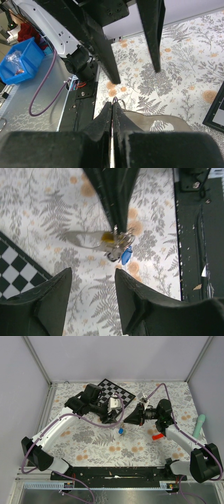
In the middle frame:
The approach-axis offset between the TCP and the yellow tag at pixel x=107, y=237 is 0.05 m.
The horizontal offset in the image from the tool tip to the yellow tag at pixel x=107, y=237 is 0.02 m to the right.
